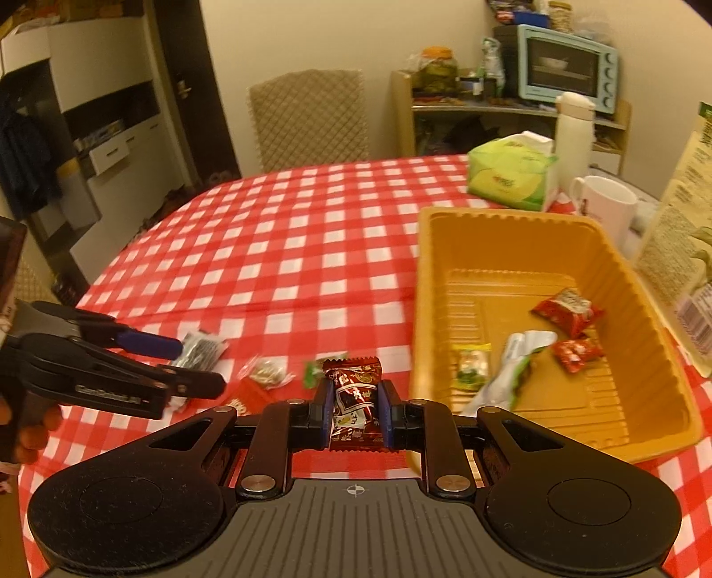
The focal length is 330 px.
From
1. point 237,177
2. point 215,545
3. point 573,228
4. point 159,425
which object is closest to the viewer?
point 215,545

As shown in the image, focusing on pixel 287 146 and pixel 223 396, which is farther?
pixel 287 146

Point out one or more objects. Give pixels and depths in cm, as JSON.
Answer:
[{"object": "orange tray", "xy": [450, 231], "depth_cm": 33.7}, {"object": "dark red snack packet", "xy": [355, 400], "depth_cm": 12.5}, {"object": "yellow-green candy", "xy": [472, 369], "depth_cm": 25.1}, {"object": "toaster oven", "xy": [565, 67], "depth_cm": 80.5}, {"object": "white-green wrapper", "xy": [512, 369], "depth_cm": 23.1}]

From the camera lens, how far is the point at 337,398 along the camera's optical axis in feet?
0.415

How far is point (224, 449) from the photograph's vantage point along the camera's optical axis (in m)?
0.075

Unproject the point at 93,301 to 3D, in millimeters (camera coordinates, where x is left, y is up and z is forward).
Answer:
(436, 10, 427)

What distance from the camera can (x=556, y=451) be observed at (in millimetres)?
61

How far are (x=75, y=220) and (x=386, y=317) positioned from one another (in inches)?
100.31

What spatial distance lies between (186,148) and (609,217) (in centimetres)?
341.5

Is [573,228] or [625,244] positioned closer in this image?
[573,228]

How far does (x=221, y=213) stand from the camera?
22.40 inches

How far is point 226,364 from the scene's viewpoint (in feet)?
0.995

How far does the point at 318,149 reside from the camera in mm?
1157

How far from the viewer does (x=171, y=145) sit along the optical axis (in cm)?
254.2

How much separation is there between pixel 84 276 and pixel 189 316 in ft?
6.682

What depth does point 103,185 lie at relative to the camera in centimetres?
173.4

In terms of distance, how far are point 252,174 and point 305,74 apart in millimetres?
584

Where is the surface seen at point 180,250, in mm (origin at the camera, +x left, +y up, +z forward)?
(291, 95, 491)
